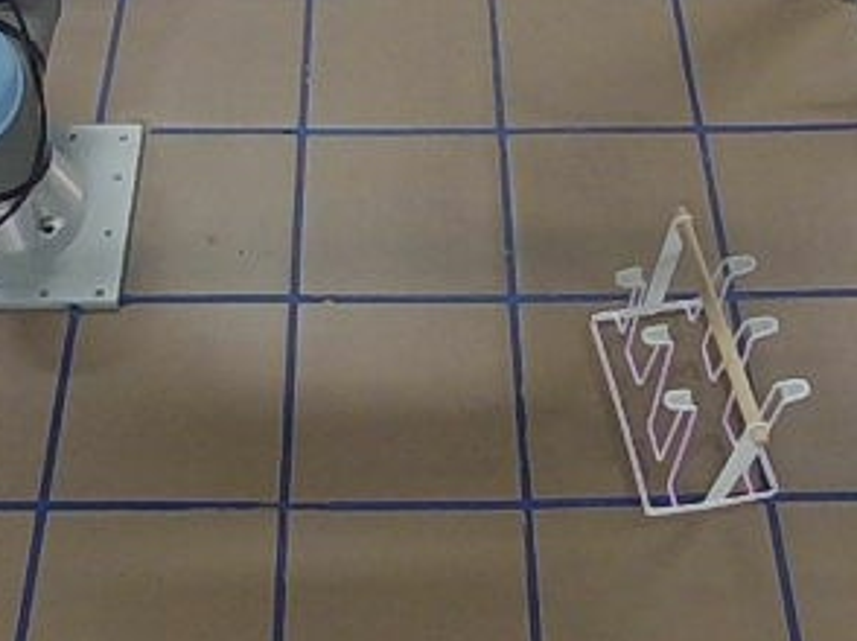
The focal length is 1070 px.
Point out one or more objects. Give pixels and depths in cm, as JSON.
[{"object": "white wire cup rack", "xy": [677, 348], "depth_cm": 114.6}]
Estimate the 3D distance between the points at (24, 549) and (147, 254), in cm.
35.8
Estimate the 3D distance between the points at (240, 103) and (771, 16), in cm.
69.6
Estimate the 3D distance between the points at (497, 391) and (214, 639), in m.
0.377
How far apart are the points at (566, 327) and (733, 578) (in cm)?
31.0
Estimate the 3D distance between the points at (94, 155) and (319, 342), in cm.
37.0
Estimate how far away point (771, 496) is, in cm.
106.1
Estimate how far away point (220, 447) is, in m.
1.093
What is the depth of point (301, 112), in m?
1.313
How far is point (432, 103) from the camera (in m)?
1.316
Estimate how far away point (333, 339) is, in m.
1.152
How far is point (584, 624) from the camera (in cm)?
100.2
